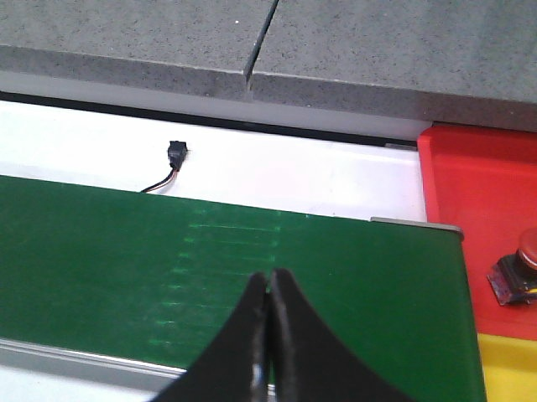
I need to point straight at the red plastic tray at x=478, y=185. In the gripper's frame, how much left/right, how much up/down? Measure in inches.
right by 9.4 inches and down by 3.6 inches
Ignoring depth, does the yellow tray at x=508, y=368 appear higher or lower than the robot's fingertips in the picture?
lower
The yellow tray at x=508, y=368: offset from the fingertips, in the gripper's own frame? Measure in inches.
right by 7.8 inches, down by 7.5 inches and forward by 6.9 inches
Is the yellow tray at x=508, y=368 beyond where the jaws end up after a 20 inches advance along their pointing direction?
no
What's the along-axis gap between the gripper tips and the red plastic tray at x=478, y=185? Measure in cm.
35.7 centimetres
